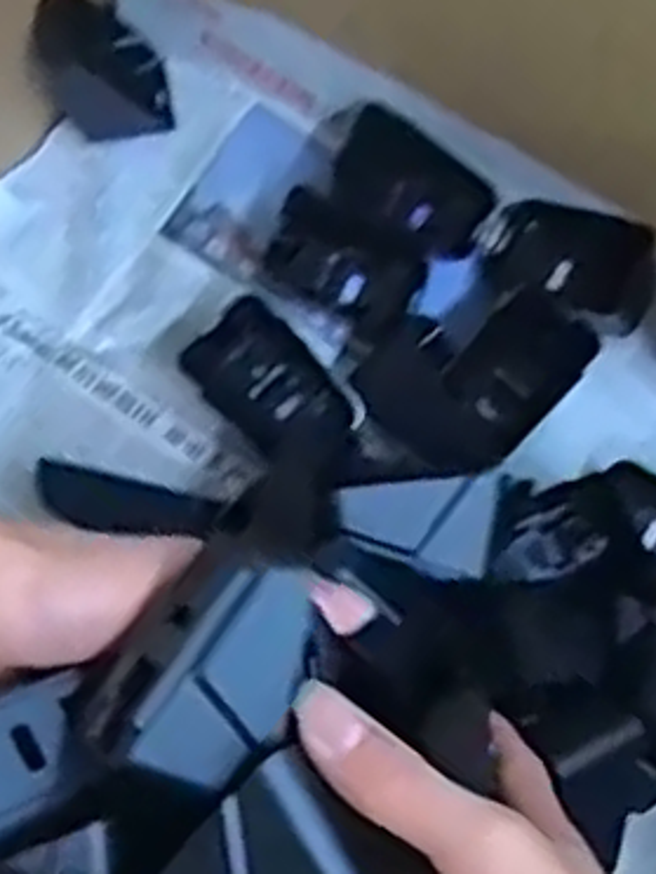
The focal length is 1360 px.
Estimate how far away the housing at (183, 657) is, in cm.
34.9
